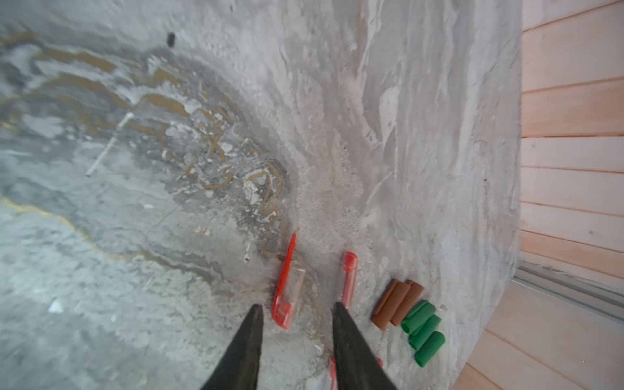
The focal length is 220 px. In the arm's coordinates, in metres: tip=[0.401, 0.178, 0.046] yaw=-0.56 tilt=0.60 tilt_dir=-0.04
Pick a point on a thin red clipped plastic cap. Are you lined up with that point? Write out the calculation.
Thin red clipped plastic cap: pixel (287, 287)
Going straight down, the gripper lands at: (265, 279)
Error right in the picture ≈ 0.013 m
Error up in the picture ≈ -0.008 m
Picture right, in the arm's axes = (cos(yaw), sin(yaw)) = (cos(-0.56), sin(-0.56)) = (0.847, -0.531)
Picture up, in the arm's axes = (-sin(yaw), cos(yaw)) = (0.531, 0.847)
Move = error right × picture right + error up × picture up = 0.013 × (0.847, -0.531) + (-0.008) × (0.531, 0.847) = (0.007, -0.014) m
Target = tip + move = (0.401, 0.178) + (0.007, -0.014) = (0.408, 0.164) m
Length of the move = √(0.007² + (-0.014)²) = 0.016 m
Lined up (within 0.02 m)? 0.016 < 0.02, so yes
